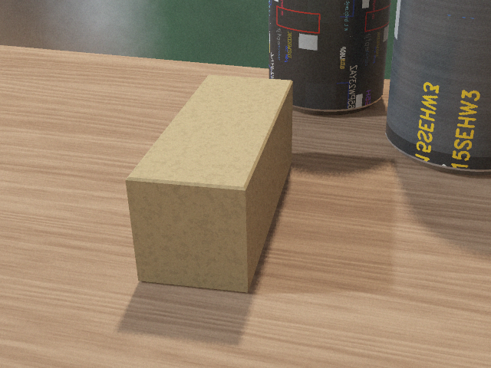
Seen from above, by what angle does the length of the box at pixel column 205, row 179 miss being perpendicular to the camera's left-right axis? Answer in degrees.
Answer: 13°
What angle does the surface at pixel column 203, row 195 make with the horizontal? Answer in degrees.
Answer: 90°
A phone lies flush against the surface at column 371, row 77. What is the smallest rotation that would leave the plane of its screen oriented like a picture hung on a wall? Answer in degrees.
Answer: 0°
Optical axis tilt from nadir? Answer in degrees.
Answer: 61°
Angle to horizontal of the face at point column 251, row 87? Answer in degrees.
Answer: 0°
